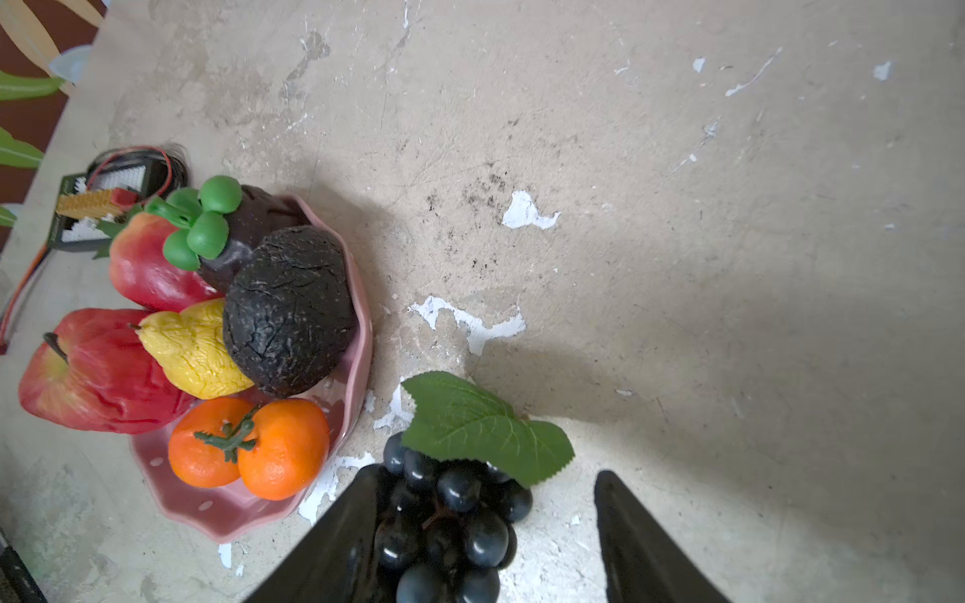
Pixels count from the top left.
Query: If the gripper closed right now aiming at the bumpy avocado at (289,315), on which side of the gripper, from the camera's view, would the bumpy avocado be left behind, right or left?
Result: left
Query: To centre the bumpy avocado, which direction would be productive to pan, right or left?
Result: left
